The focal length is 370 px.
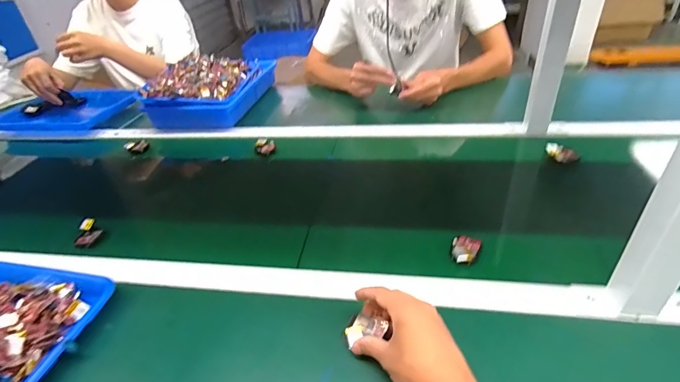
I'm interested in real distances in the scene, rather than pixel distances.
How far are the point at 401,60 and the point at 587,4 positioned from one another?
1706mm

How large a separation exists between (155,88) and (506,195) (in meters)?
0.873

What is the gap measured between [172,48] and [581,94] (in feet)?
7.871

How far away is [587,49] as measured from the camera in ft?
7.428

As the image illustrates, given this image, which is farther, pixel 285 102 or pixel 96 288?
pixel 285 102

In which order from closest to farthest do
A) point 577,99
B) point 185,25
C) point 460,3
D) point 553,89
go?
point 553,89 → point 460,3 → point 185,25 → point 577,99

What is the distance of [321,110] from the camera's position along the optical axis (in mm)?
962

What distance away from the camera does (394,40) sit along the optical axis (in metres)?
1.038

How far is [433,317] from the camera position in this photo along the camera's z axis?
1.215 feet

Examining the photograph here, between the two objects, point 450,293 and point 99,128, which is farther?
point 99,128

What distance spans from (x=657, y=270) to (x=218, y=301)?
488mm

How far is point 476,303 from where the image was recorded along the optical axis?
1.487 feet

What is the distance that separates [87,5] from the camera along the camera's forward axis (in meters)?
1.134

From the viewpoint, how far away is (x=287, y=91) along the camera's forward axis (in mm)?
1085

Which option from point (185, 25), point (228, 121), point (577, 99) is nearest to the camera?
point (228, 121)

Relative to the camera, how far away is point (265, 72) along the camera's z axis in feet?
3.460

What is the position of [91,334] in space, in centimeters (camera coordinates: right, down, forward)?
(-31.1, 17.9, 46.8)

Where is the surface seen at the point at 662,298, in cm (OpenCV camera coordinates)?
(34.2, 11.4, 39.7)

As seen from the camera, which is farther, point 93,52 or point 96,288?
point 93,52

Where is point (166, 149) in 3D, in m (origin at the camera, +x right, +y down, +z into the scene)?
(-0.421, -0.100, 0.911)

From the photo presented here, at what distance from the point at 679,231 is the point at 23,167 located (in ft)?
5.522

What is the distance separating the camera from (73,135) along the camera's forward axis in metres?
0.925

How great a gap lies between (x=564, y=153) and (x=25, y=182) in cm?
167.0
